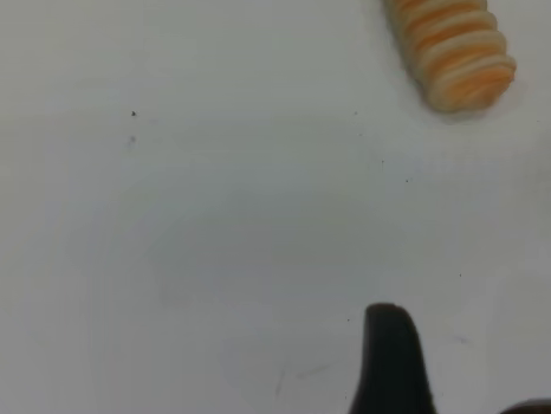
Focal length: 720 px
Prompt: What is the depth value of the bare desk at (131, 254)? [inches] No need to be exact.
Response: 18

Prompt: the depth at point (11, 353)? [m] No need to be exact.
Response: 0.44

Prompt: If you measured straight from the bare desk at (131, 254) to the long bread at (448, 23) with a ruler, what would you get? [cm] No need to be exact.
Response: 26

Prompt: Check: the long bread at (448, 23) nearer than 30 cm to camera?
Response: no

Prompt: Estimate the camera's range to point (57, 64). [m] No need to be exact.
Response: 0.53

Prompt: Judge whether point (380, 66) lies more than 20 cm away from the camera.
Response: yes

